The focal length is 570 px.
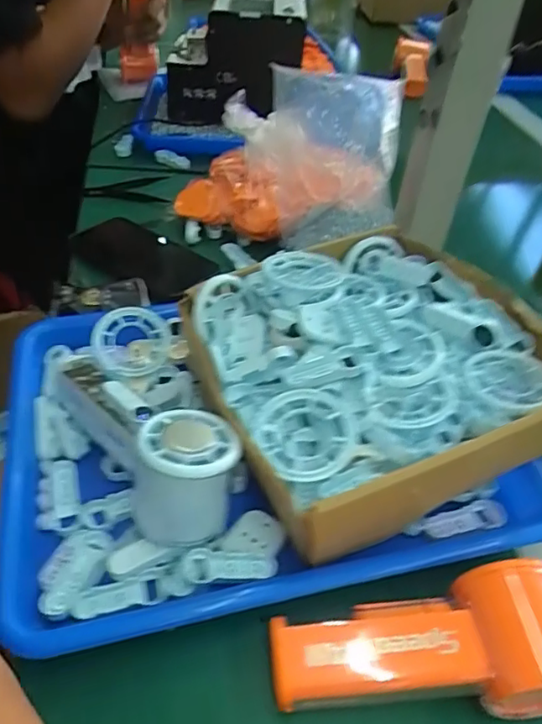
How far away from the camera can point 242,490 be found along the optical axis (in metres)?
0.367

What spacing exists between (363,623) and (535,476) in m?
0.154

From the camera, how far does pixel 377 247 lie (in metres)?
0.436

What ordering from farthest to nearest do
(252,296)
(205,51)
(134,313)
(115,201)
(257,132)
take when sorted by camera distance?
(205,51) → (115,201) → (257,132) → (134,313) → (252,296)

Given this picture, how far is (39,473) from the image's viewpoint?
37.4cm

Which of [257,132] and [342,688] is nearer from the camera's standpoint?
[342,688]

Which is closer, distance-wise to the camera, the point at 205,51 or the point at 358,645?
the point at 358,645

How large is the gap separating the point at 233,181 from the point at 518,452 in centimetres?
41.2

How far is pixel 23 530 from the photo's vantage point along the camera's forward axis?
339 mm

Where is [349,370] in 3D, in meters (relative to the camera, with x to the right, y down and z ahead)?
(0.047, 0.005, 0.342)

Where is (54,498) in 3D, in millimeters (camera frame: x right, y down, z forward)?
(-138, 86, 362)

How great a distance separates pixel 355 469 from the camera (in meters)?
0.322

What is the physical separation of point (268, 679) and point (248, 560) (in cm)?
6.2

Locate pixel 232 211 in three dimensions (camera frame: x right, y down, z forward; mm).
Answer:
(-39, -153, 569)

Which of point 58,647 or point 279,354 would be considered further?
point 279,354

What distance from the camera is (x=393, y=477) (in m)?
0.295

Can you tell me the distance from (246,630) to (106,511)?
116 millimetres

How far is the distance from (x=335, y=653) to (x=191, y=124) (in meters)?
0.685

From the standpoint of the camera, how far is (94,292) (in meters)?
0.470

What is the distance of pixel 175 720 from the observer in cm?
28.9

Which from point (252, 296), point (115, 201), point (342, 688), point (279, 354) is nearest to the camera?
point (342, 688)

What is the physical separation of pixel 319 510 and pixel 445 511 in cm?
12.0

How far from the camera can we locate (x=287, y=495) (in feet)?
1.018
